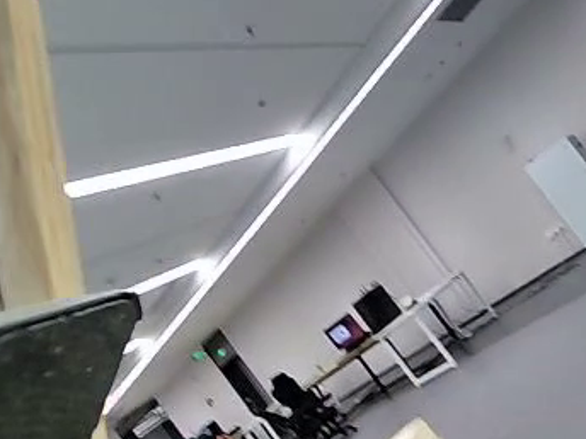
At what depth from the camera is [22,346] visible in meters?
0.070

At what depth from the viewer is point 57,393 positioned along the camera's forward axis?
77 millimetres

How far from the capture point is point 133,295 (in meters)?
0.100

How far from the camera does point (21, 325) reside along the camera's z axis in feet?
0.234

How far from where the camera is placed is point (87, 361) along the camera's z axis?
3.32 inches

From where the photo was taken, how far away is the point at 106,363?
9.0 centimetres

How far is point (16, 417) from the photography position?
0.227ft

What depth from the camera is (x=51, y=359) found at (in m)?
0.076
